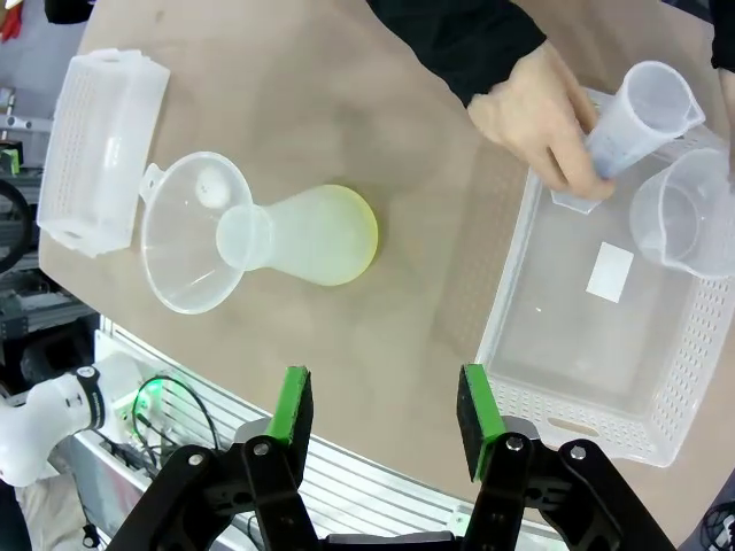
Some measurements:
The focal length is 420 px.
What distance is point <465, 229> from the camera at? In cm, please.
40
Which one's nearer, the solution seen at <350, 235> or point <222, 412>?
solution seen at <350, 235>
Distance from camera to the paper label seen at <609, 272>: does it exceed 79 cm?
nope
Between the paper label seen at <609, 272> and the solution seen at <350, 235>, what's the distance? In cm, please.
25
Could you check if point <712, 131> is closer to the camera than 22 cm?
nope
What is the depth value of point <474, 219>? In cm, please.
39
